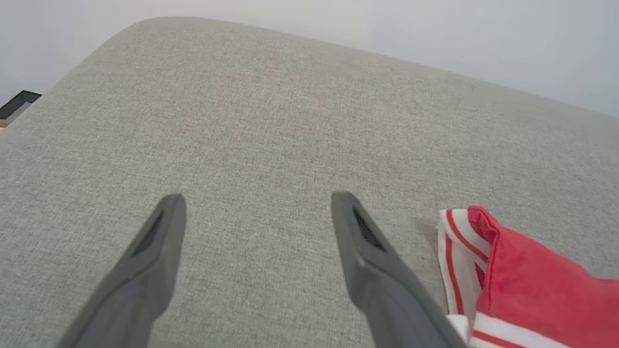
Q1. From the camera, how far is the point at (588, 54)?
A1. 23.9 inches

Q2. Measure how far the point at (137, 263) and the point at (283, 167) are from each other.
A2. 7.6 inches

Q3. What's the distance to the point at (322, 325) from the camera position?
A3. 8.0 inches

